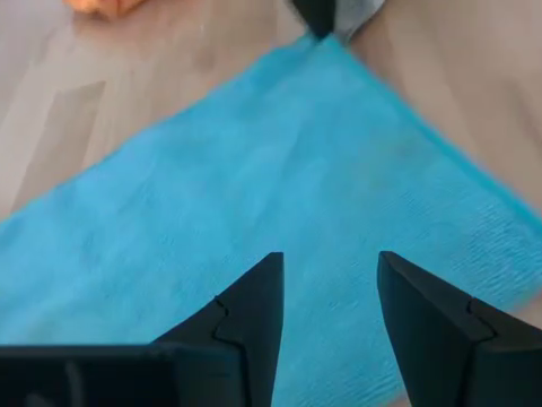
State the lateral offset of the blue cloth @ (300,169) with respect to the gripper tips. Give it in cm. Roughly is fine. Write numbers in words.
Left: one centimetre.
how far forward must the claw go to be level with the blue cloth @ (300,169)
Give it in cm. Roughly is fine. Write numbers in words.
Nine centimetres.
